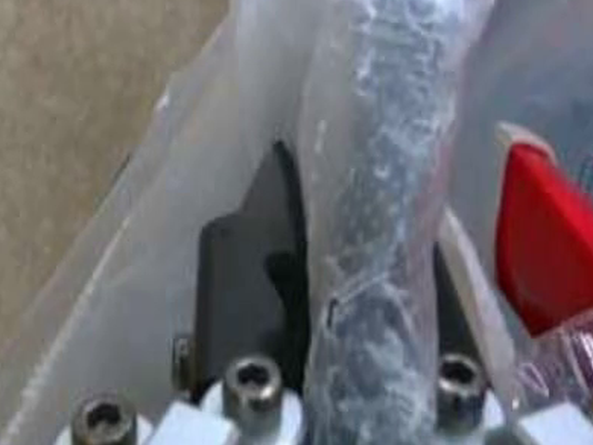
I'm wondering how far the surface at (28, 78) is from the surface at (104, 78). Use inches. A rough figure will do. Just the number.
2
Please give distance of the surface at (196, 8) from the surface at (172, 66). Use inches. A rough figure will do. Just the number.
2
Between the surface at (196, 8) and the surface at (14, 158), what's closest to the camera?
surface at (14, 158)
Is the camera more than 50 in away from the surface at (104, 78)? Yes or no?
No.
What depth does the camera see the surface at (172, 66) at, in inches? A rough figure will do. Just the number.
22
